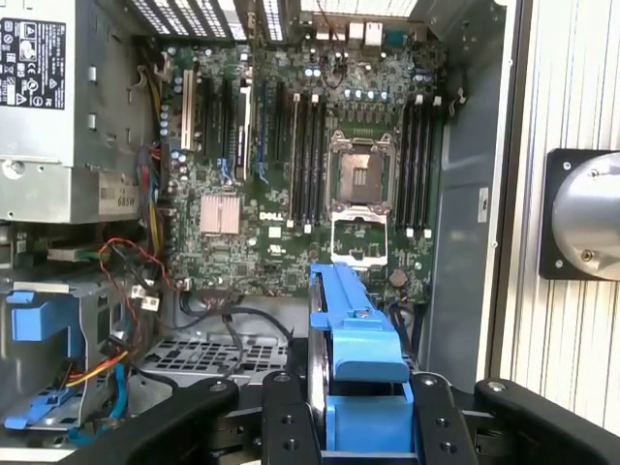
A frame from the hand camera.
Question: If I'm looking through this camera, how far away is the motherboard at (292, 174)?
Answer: About 43.5 centimetres.

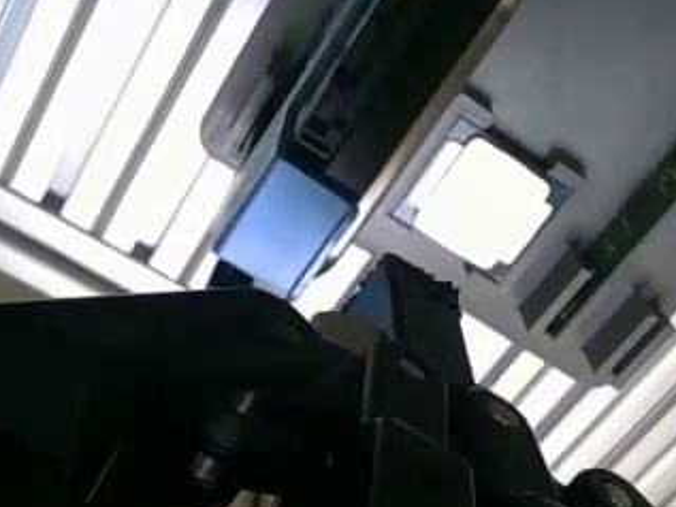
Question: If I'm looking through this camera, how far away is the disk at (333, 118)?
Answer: About 17.6 centimetres.

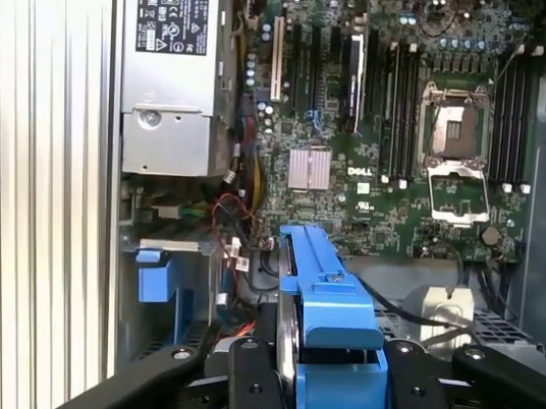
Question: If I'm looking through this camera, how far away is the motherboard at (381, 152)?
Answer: About 43.2 centimetres.

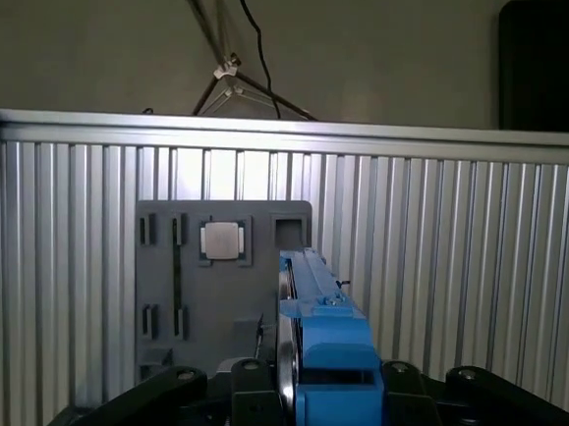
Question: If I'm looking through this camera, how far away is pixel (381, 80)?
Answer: About 125.0 centimetres.

